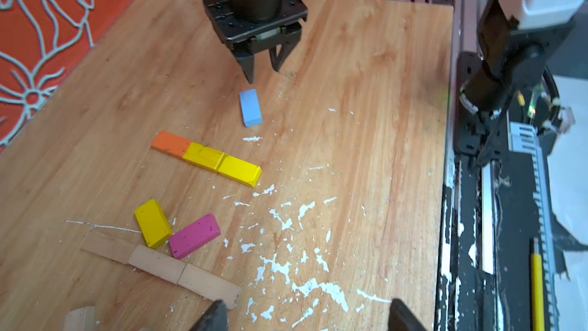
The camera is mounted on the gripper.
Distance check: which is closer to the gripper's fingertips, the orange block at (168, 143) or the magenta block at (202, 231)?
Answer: the magenta block
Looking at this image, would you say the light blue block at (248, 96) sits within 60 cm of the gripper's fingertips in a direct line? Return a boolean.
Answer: true
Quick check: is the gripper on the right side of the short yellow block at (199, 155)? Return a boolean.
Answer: true
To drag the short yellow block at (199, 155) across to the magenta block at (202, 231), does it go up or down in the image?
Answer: down
